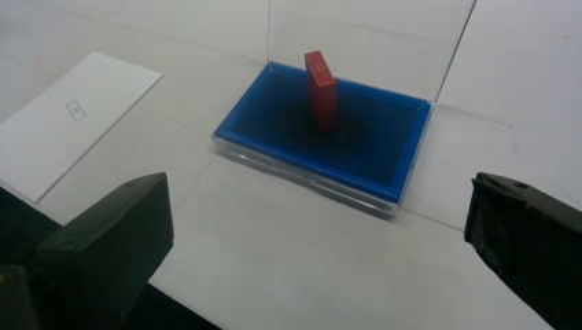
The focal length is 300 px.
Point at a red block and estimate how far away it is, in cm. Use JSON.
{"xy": [320, 88], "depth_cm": 17.3}
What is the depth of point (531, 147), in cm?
19.9
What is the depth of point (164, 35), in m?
0.322
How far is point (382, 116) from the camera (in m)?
0.208
